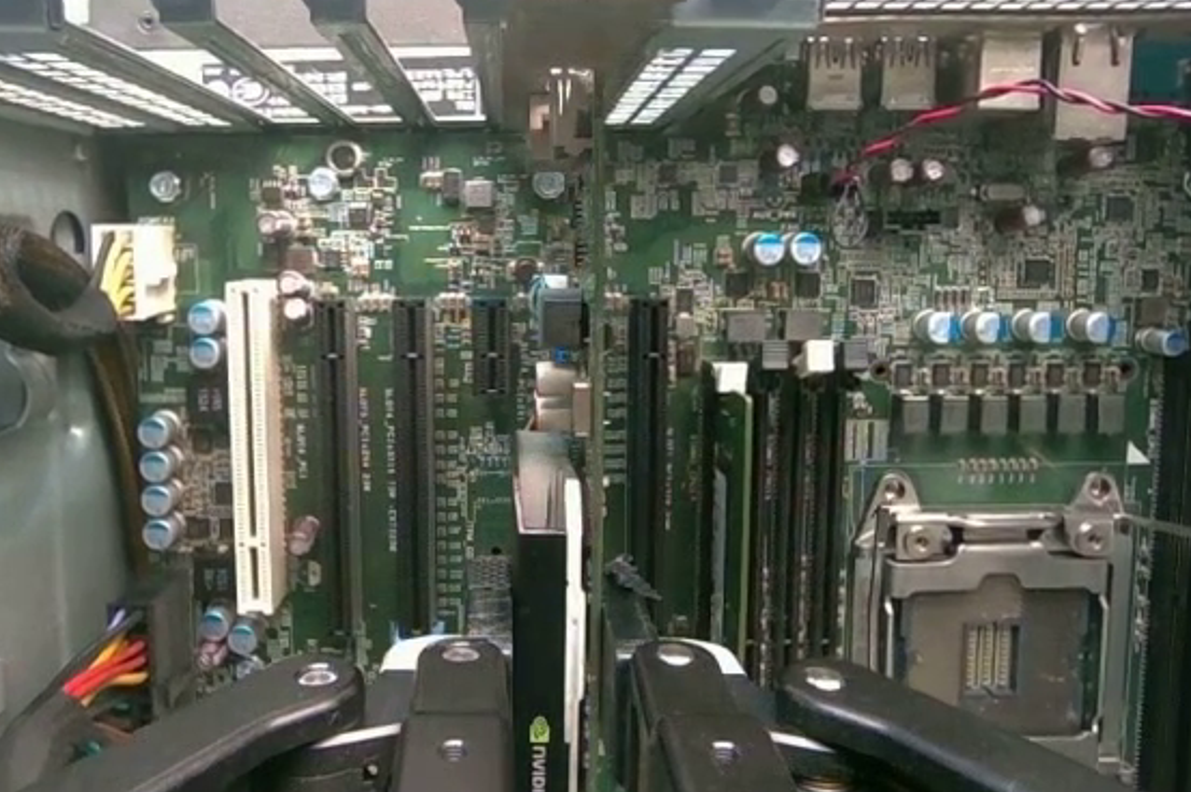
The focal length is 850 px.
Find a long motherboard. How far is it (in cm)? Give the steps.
Position in the image: (873, 442)
Endpoints: (145, 348), (1157, 447)
Size in the image = √((1157 - 145)² + (447 - 348)²) = 1017 px
Real size ≈ 27.3 cm
Depth = focal length × real size / size in the image = 850 × 27.3 / 1017 = 22.8 cm
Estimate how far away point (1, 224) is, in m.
0.179
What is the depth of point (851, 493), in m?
0.226
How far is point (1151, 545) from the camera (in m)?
0.228
